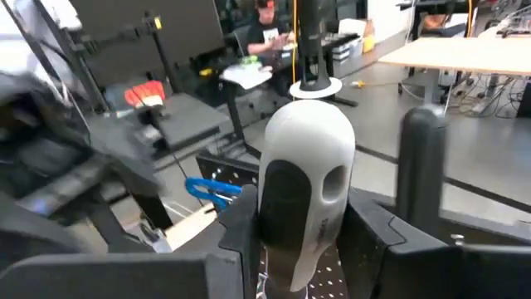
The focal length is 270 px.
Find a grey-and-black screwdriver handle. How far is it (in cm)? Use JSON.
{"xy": [307, 160], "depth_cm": 7.3}
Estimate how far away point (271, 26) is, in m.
3.024
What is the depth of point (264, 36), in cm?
300.5
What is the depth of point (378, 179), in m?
2.016
